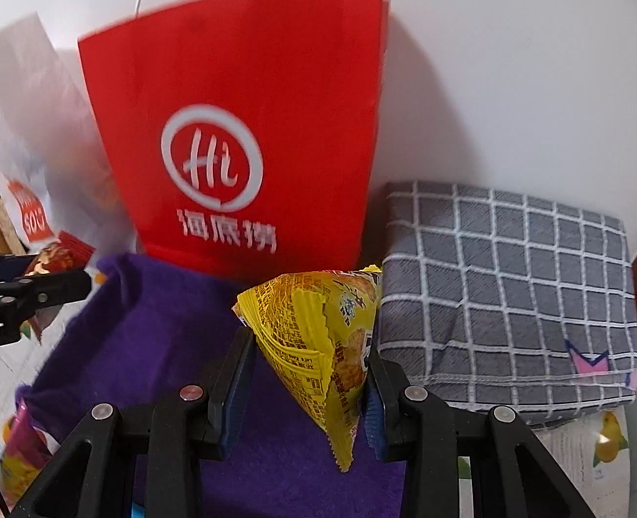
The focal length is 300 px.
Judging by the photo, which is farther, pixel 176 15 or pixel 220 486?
pixel 220 486

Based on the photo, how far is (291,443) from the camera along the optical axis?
199mm

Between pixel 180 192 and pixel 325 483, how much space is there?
0.822ft

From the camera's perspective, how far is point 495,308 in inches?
9.04

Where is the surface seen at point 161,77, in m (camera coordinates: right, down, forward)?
(-0.101, -0.120, 0.154)

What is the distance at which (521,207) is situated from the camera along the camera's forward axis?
26.9 centimetres

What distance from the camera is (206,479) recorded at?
0.169m

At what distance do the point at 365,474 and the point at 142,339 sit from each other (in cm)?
23.3

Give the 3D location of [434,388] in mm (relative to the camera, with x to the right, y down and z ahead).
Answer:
(83, 90, 188)

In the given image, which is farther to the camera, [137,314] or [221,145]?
[137,314]

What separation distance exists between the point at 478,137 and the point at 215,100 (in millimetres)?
240

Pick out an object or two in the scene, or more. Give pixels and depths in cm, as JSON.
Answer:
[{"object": "grey checked folded cloth", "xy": [504, 288], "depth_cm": 24.2}, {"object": "yellow snack packet", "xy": [322, 337], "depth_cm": 8.3}]

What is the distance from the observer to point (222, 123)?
0.174m

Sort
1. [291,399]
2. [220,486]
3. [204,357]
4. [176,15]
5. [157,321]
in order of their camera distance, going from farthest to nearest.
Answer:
[157,321]
[204,357]
[291,399]
[220,486]
[176,15]

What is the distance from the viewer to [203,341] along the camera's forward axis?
0.845 feet

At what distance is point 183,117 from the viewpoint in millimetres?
173

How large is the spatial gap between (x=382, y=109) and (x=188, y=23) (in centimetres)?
18.8

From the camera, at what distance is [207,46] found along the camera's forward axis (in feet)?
0.453
